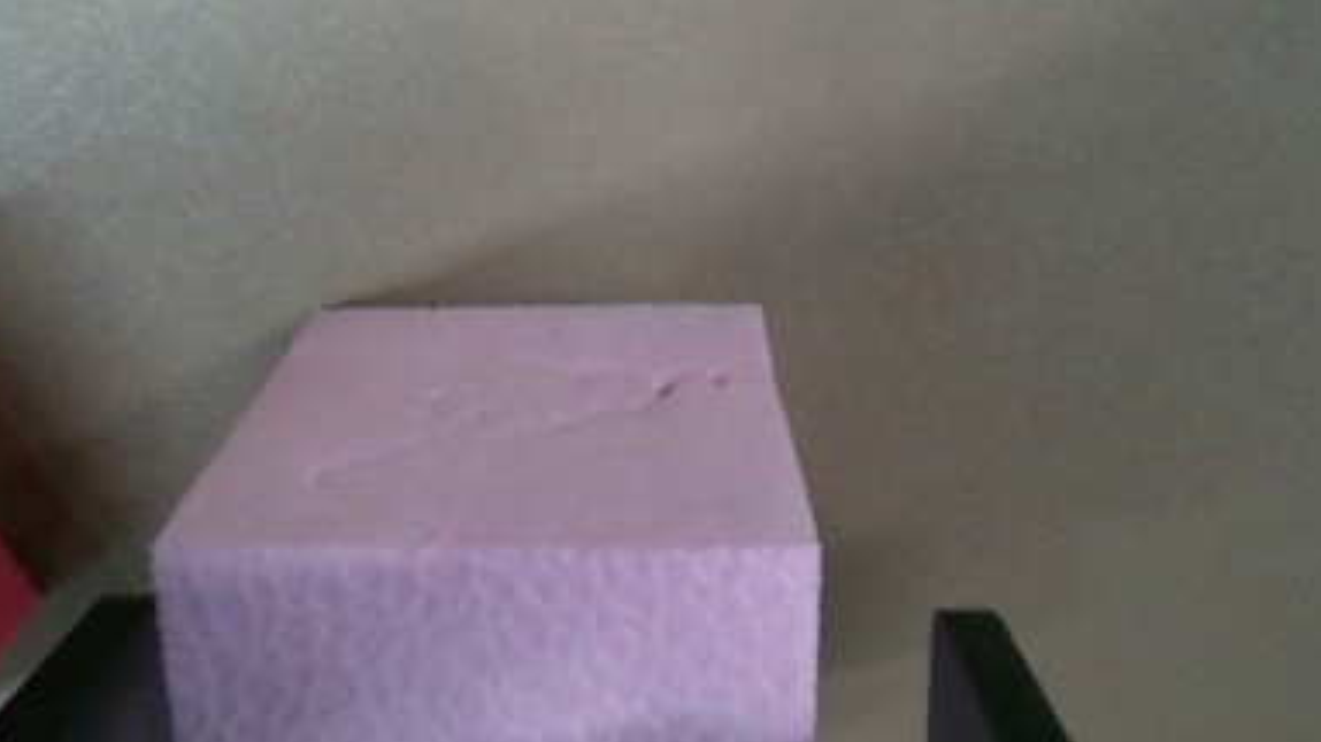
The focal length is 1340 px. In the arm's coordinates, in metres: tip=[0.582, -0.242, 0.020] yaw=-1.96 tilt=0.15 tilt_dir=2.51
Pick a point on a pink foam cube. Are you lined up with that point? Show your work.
Pink foam cube: pixel (505, 667)
Where the gripper would land: (551, 682)
Offset right in the picture ~ 0.000 m
Offset up in the picture ~ 0.027 m
Picture right, in the arm's axes = (cos(yaw), sin(yaw)) = (cos(-1.96), sin(-1.96)) = (-0.379, -0.925)
Picture up, in the arm's axes = (-sin(yaw), cos(yaw)) = (0.925, -0.379)
Move = offset right * picture right + offset up * picture up = 0.000 * (-0.379, -0.925) + 0.027 * (0.925, -0.379) = (0.025, -0.010) m
New position = tip + move = (0.582, -0.242) + (0.025, -0.010) = (0.607, -0.252) m
Length of the move = sqrt(0.025**2 + (-0.010)**2) = 0.027 m
Lined up (within 0.02 m)? 0.027 >= 0.02, so no
